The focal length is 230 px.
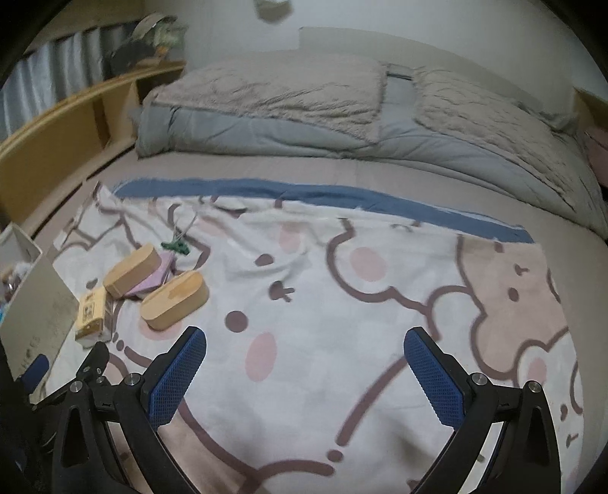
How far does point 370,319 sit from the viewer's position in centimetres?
22.9

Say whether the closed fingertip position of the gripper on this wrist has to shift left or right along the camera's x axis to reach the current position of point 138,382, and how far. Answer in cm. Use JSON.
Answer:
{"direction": "left", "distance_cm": 6.1}

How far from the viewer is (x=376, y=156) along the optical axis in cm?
53.6

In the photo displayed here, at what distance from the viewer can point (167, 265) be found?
0.846 feet

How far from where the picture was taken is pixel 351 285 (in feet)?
0.837

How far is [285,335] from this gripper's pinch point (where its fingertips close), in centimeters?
9.7

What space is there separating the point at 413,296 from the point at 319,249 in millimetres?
125

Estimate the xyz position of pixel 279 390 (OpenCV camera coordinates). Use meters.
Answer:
(-0.023, 0.111, 0.180)

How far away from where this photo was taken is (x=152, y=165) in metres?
0.525

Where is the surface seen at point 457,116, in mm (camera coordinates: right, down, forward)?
(415, -398, 451)

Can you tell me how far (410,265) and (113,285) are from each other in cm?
36.8

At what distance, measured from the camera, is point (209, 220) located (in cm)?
31.3

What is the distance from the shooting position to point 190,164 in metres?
0.523

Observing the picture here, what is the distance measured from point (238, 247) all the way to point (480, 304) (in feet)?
1.048

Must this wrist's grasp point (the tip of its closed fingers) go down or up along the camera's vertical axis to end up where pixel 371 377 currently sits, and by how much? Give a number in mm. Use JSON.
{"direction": "down", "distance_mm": 68}

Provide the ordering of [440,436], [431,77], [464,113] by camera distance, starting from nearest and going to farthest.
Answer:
[440,436], [464,113], [431,77]

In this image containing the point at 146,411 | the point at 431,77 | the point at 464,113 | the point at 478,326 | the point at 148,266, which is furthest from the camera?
the point at 431,77

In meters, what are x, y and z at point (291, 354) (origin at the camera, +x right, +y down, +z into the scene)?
(-0.013, 0.085, 0.204)

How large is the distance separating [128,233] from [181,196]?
0.378 feet

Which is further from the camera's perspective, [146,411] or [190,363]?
[190,363]

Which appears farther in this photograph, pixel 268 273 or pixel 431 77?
pixel 431 77

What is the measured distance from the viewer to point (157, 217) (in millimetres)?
328

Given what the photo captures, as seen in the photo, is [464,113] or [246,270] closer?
[246,270]

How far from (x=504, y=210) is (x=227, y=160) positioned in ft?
2.316

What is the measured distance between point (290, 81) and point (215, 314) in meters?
0.632

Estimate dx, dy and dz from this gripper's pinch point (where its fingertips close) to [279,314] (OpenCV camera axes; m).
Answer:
(-0.028, 0.017, 0.104)

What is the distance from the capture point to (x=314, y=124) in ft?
1.684
